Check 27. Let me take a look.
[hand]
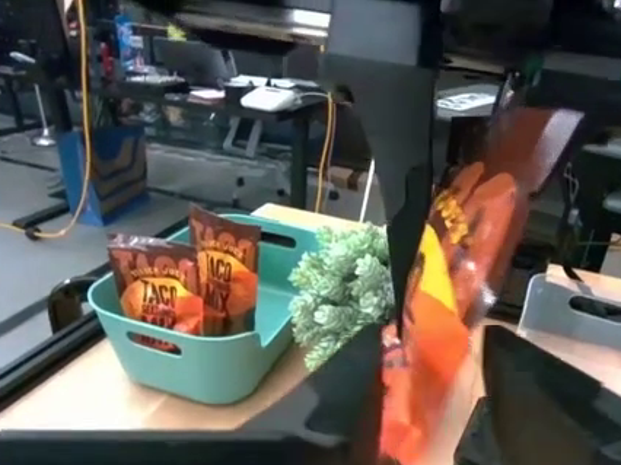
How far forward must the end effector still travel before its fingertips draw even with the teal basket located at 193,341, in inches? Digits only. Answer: 7.7
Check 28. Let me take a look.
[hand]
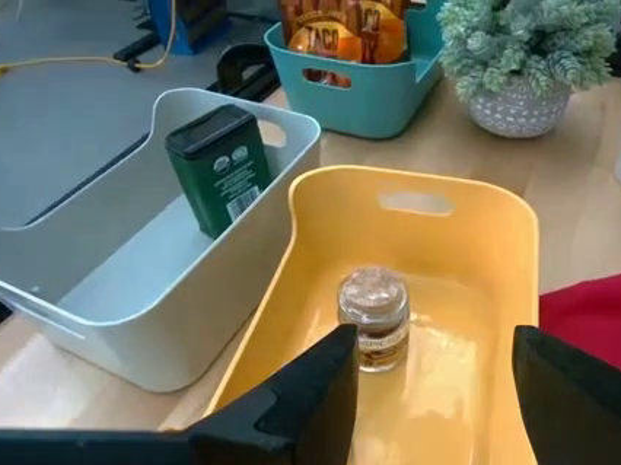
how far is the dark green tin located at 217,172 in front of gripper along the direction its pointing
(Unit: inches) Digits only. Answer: 8.7
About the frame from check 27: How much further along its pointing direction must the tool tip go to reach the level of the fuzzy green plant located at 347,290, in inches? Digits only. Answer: 9.0
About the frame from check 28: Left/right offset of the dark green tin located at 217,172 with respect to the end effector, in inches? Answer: 4.7 to the left
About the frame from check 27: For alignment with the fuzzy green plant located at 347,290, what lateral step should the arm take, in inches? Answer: 1.4 to the left
